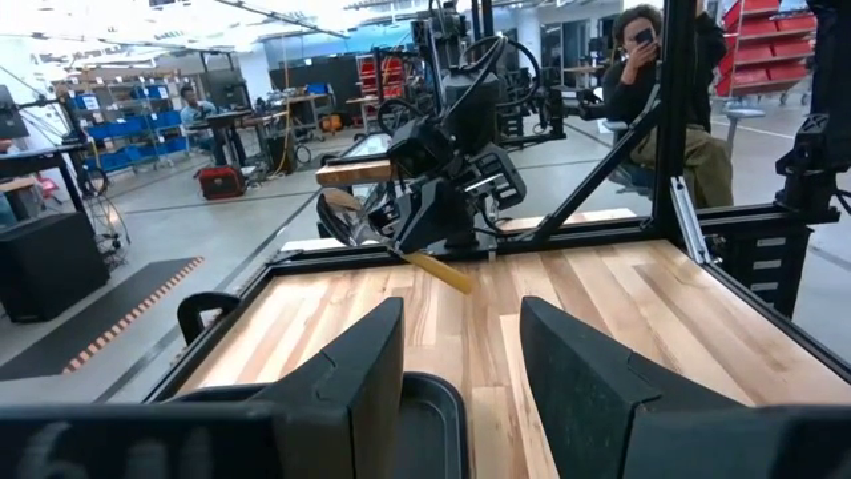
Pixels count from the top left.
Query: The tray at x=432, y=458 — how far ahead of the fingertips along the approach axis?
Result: The tray at x=432, y=458: 20.6 cm.
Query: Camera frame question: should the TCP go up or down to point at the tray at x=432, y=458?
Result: Move down in the image.
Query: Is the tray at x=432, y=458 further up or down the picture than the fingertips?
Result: In the picture, the tray at x=432, y=458 appears further down.
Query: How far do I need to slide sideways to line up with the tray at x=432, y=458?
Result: Roughly 0.7 cm left for the tray at x=432, y=458.
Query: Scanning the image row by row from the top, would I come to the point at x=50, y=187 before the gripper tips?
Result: Yes.
